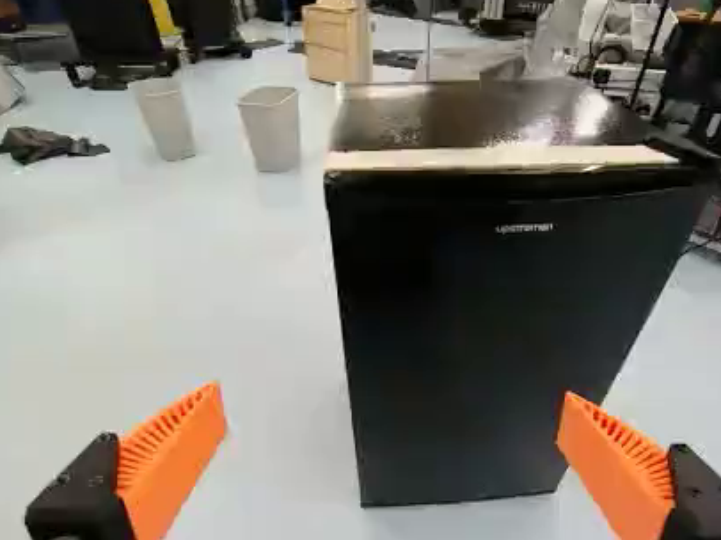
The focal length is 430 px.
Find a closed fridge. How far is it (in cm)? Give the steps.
Pixel: (498, 304)
Edges: (338, 299), (668, 280)
Size in the image = √((668 - 338)² + (299 - 280)²) = 331 px
Physical size ≈ 45.4 cm
Depth = focal length · physical size / size in the image = 430 · 45.4 / 331 = 59.0 cm
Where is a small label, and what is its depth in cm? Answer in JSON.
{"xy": [524, 230], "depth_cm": 51.4}
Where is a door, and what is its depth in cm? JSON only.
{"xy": [467, 395], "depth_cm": 72.3}
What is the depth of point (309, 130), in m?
2.806
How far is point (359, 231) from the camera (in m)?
0.502
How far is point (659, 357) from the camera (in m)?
1.327
